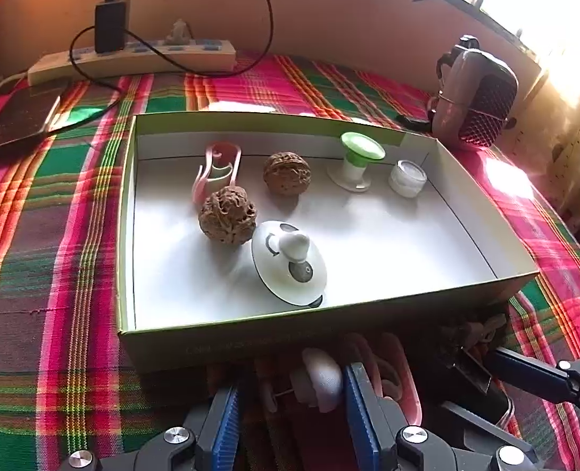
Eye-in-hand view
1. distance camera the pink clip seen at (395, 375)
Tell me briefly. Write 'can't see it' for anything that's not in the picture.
Roughly 12.4 cm from the viewpoint.
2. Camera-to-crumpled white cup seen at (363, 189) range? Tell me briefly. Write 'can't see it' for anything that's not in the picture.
can't see it
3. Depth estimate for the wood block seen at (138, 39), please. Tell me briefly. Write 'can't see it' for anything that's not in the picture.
can't see it
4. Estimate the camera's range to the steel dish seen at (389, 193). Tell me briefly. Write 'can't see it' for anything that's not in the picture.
can't see it
